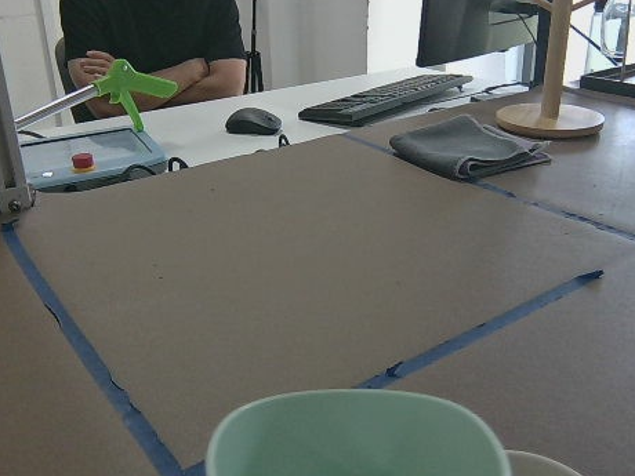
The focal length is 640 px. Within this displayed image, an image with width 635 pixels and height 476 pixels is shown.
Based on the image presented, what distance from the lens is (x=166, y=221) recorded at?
1.840 feet

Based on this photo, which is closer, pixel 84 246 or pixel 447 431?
pixel 447 431

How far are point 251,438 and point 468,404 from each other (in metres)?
0.199

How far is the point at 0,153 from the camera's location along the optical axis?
54.6cm

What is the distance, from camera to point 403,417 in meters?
0.166

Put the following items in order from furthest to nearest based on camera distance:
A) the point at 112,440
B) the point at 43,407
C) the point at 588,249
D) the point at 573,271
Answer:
1. the point at 588,249
2. the point at 573,271
3. the point at 43,407
4. the point at 112,440

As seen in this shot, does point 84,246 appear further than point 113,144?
No

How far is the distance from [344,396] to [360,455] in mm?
16

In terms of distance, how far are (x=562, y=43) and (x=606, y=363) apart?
1.668 ft

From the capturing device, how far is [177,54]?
161.2cm

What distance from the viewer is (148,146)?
101.2 cm

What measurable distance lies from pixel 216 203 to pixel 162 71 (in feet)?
3.664

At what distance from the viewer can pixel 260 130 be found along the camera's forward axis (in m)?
1.177

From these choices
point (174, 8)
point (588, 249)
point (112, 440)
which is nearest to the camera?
point (112, 440)

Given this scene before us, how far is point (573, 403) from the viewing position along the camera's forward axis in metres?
0.334

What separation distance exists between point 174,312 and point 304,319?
86 millimetres

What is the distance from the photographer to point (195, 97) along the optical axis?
1.636 metres

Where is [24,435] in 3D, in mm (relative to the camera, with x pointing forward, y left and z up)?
(319, 145, -98)

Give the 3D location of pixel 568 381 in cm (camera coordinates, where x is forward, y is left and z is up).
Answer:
(35.0, -13.5, -7.7)

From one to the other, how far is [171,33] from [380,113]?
0.638 metres

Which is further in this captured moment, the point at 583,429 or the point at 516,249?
the point at 516,249

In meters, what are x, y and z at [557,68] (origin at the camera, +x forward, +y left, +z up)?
(0.767, -0.287, 0.204)

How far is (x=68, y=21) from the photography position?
5.066 ft
